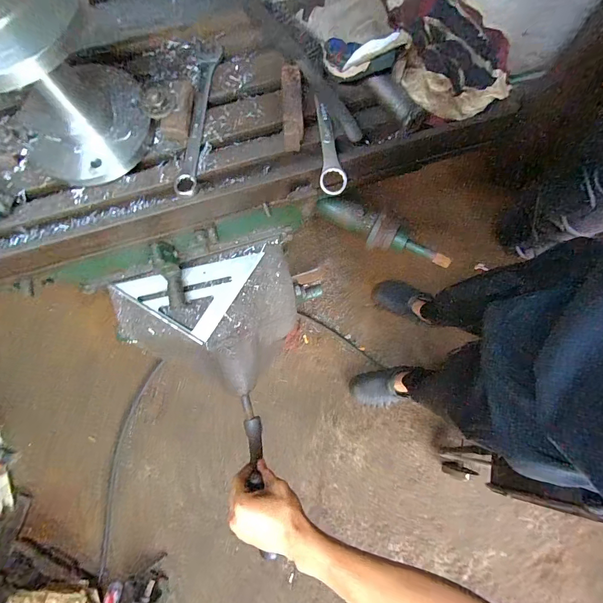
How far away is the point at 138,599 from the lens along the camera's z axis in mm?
1137

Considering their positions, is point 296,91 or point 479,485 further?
point 479,485

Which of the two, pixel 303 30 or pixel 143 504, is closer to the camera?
pixel 303 30

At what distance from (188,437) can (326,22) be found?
4.558 ft

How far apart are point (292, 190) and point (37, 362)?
56.26 inches

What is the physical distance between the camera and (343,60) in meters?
0.455

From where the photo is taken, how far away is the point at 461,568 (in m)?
1.176

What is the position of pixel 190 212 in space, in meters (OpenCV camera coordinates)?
(-0.145, -0.116, 0.462)

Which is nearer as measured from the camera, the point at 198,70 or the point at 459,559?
the point at 198,70

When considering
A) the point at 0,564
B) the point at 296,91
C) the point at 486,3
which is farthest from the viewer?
the point at 486,3

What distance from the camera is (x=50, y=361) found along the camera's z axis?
4.653ft

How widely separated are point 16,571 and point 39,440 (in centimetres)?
40.8

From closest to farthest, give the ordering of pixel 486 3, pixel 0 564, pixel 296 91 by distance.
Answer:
pixel 296 91, pixel 0 564, pixel 486 3

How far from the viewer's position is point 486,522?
48.09 inches

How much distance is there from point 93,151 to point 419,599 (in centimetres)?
60.1

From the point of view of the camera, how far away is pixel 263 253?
0.592 metres

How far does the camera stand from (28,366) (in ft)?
4.522

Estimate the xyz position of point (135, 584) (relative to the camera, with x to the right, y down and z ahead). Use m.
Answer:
(-0.550, 0.936, 1.173)

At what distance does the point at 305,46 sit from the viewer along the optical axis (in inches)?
18.08

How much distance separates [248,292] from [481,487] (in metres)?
1.184

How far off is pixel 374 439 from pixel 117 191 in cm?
119.6

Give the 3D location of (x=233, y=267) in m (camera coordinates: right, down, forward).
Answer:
(-0.113, -0.057, 0.589)

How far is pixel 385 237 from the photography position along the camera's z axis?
0.536m
